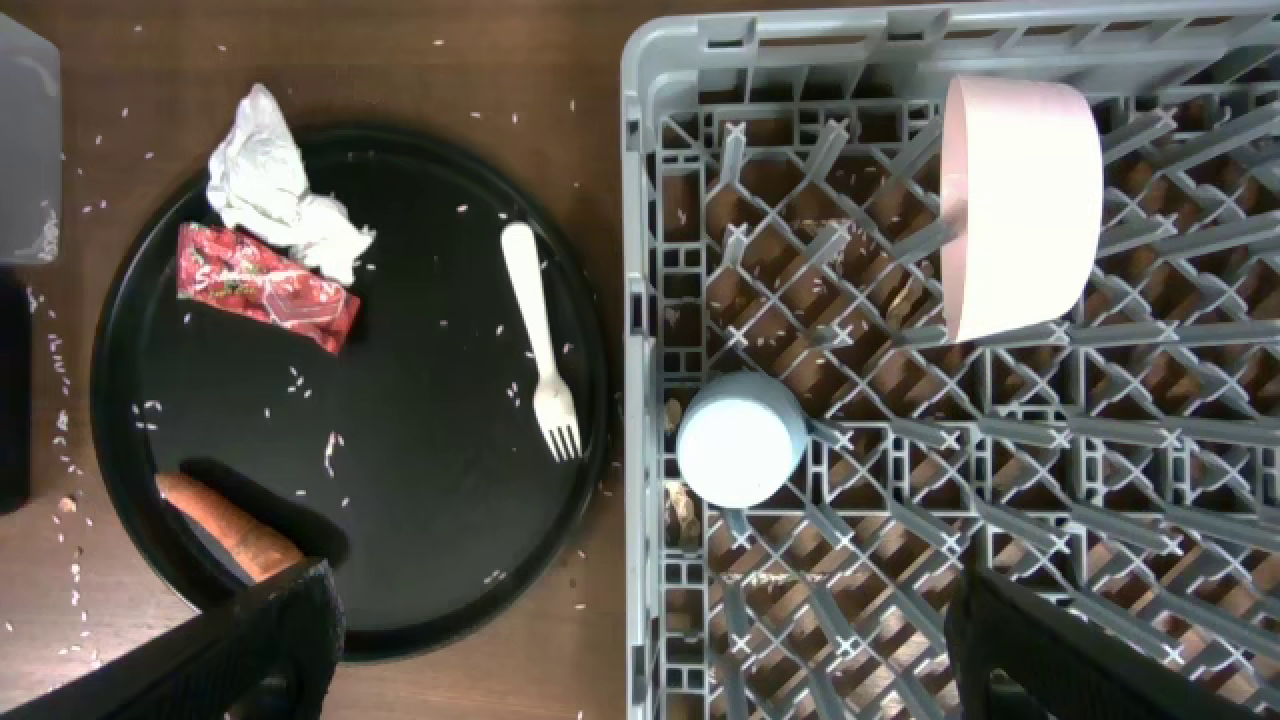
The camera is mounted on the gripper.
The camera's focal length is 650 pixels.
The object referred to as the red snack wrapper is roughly 13.3 cm long.
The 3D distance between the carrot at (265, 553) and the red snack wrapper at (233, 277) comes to 19.0 cm.
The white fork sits 42.0 cm from the camera.
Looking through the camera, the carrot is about 42.3 cm away.
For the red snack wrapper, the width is 4.9 cm.
